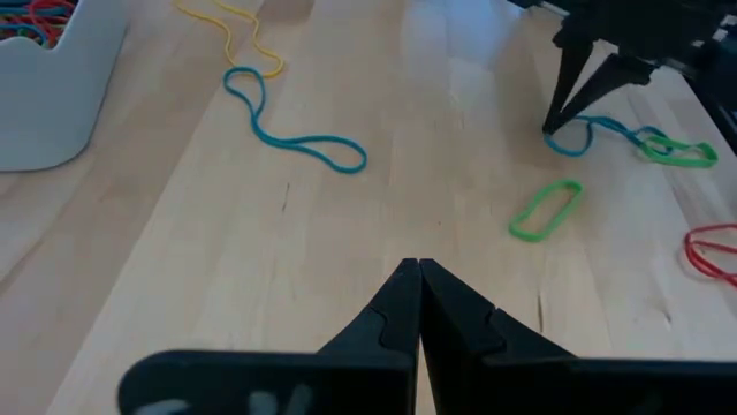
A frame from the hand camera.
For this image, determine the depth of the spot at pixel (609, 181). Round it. Looks like 30cm.
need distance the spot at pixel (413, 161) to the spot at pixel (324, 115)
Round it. My estimate is 8cm.
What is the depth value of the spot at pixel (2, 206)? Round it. That's 21cm.
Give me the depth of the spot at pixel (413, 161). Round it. Approximately 28cm.
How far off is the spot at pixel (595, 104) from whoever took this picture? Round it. 36cm or so.
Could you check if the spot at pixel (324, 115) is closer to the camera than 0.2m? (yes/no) no
